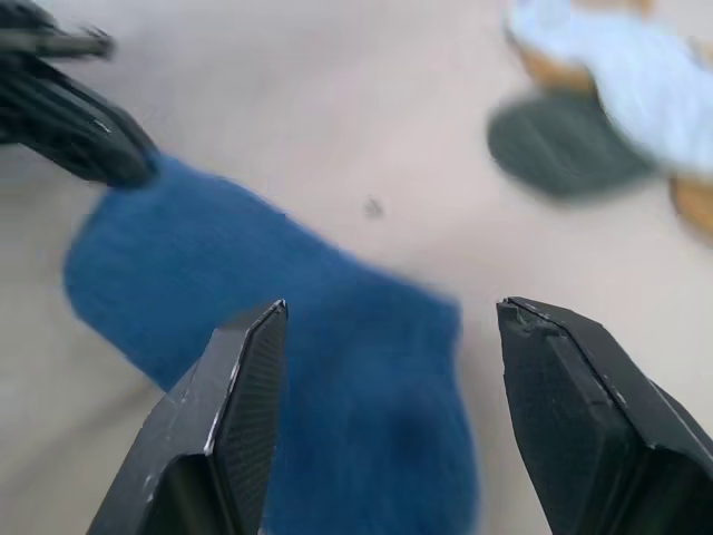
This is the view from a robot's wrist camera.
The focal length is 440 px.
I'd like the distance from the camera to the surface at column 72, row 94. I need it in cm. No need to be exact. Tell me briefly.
16 centimetres from the camera.

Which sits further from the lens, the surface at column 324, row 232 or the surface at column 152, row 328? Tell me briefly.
The surface at column 324, row 232, by depth.

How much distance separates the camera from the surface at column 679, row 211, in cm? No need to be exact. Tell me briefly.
About 21 centimetres.

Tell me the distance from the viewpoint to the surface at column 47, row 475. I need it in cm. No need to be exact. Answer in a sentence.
The camera is 13 centimetres from the surface at column 47, row 475.

